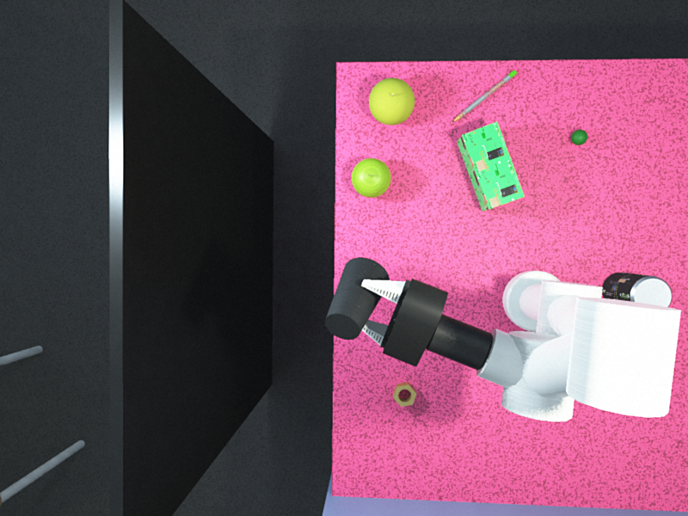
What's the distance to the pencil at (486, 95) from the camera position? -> approx. 98.7 centimetres
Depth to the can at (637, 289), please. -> approx. 86.9 centimetres
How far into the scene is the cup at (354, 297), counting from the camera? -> approx. 66.8 centimetres
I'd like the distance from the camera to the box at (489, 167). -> approx. 93.1 centimetres
